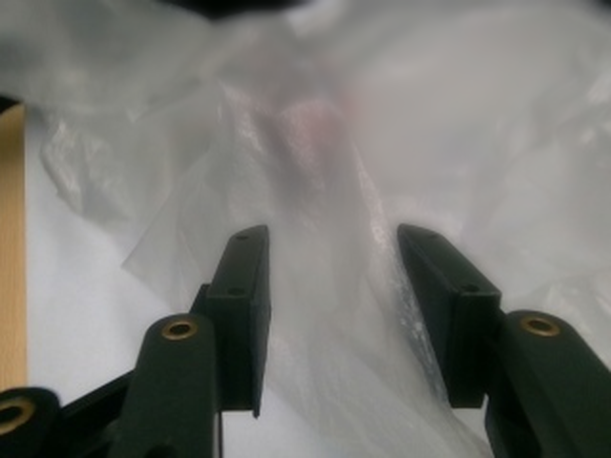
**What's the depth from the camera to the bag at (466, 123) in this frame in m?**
0.301 metres

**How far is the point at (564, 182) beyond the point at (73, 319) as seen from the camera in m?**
0.039 metres

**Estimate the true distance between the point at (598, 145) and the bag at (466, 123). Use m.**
0.083 metres

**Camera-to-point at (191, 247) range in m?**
0.234 metres

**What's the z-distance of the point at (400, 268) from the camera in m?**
0.099 metres

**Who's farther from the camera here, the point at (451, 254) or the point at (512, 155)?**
the point at (512, 155)

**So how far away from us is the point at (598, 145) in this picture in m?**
0.271 metres

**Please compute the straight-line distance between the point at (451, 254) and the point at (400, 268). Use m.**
0.015 metres

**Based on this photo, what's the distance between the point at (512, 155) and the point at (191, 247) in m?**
0.214 metres

